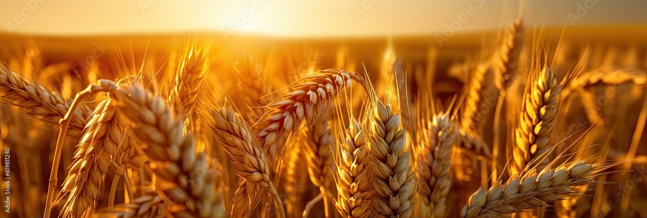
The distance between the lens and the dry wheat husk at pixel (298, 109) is 33.3 centimeters.
